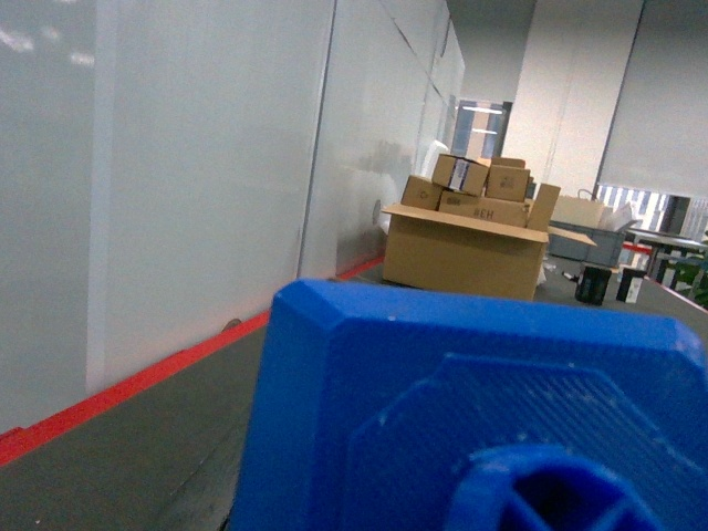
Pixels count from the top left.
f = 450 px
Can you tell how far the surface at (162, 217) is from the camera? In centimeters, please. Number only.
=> 69.6
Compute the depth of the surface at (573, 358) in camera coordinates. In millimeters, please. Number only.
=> 76
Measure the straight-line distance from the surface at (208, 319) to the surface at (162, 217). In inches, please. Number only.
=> 9.8
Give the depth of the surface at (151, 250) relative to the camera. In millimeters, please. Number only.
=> 685
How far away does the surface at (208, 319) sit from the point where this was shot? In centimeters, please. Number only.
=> 86.9
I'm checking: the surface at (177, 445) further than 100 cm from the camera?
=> No
